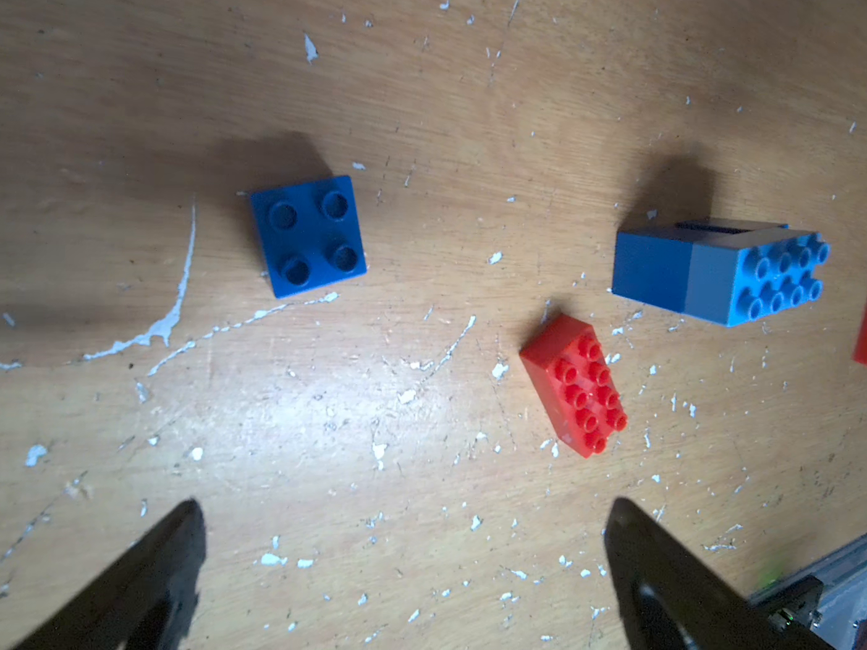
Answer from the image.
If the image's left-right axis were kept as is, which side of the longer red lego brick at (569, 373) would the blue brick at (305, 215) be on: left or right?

left

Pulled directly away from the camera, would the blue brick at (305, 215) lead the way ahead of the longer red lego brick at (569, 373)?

no

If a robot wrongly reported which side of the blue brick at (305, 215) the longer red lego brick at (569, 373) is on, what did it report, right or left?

left

